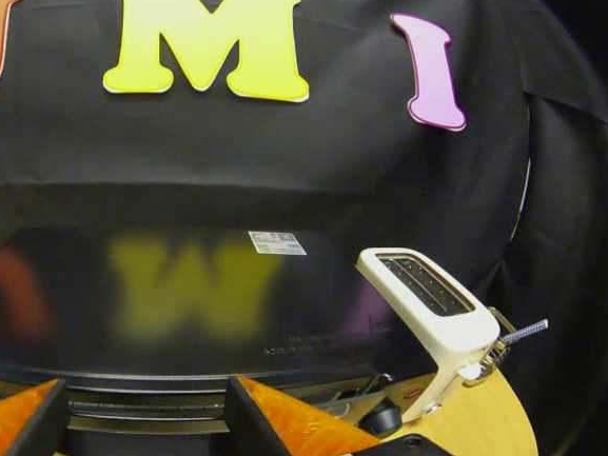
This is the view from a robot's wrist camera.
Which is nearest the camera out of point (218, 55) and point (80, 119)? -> Point (80, 119).
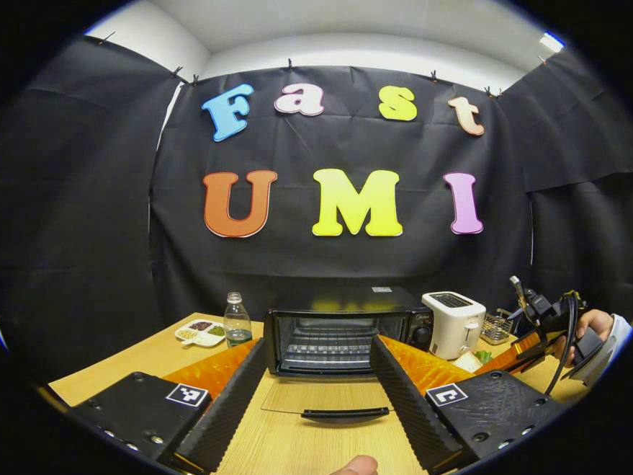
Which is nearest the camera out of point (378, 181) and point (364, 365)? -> Point (364, 365).
